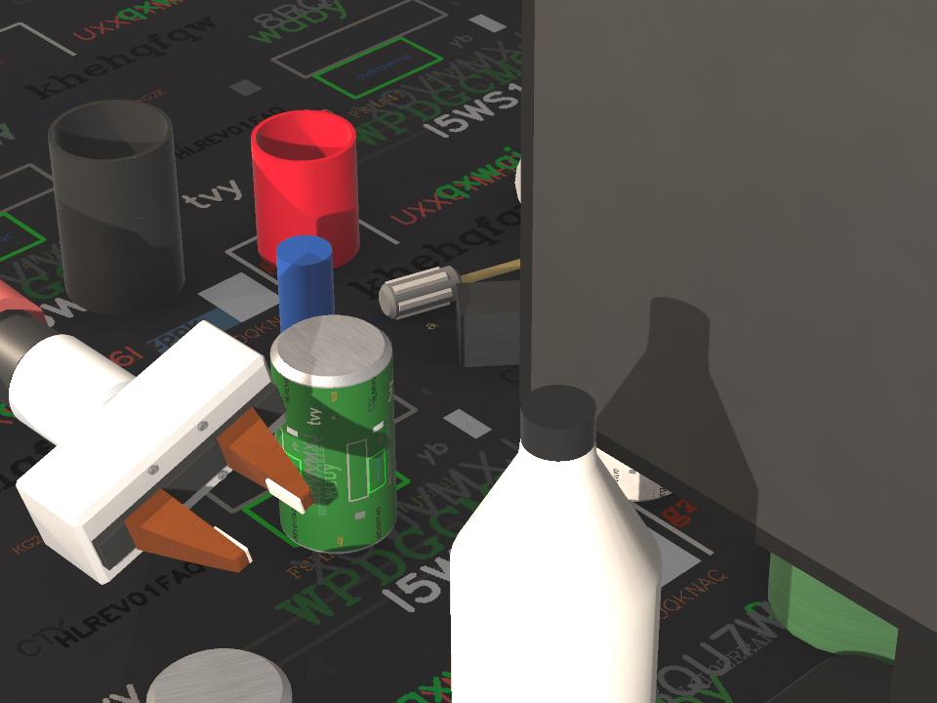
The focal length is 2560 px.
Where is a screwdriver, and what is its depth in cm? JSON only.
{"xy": [430, 289], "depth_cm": 161.2}
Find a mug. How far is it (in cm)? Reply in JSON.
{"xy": [117, 206], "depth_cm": 157.8}
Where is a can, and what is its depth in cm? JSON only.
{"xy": [338, 431], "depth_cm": 137.5}
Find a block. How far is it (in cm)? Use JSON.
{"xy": [488, 323], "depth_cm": 155.8}
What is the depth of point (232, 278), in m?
1.66
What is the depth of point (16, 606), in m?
1.39
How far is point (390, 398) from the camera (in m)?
1.39
